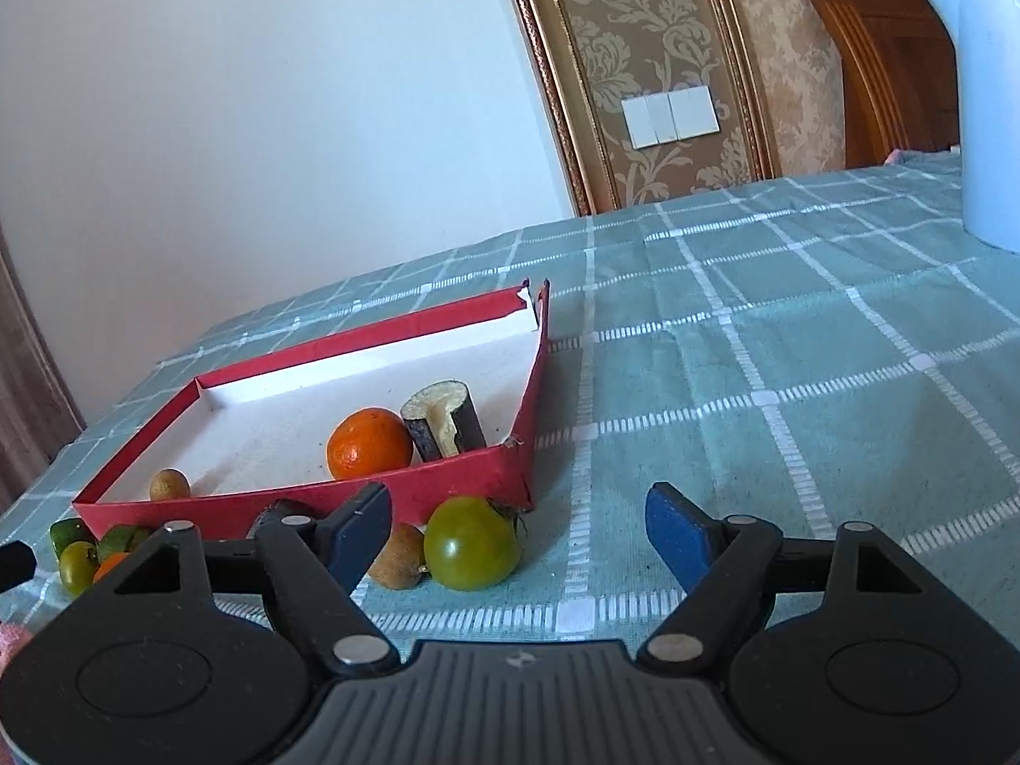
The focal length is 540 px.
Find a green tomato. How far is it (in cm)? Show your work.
Position in the image: (472, 543)
Endpoints: (423, 544), (519, 544)
Apparent size = 519 − 423 = 96 px
Actual size ≈ 3.3 cm
Distance from the camera = focal length × actual size / apparent size = 540 × 3.3 / 96 = 18.6 cm
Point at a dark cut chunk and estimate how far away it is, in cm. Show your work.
Position in the image: (443, 419)
Endpoints: (410, 431), (474, 410)
Apparent size = √((474 − 410)² + (431 − 410)²) = 67 px
Actual size ≈ 3.2 cm
Distance from the camera = focal length × actual size / apparent size = 540 × 3.2 / 67 = 25.8 cm
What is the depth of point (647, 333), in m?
0.330
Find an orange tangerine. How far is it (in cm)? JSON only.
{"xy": [369, 444], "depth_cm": 23.8}
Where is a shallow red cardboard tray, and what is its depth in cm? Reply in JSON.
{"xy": [454, 471], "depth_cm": 20.6}
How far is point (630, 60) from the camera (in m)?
0.797
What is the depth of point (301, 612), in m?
0.063
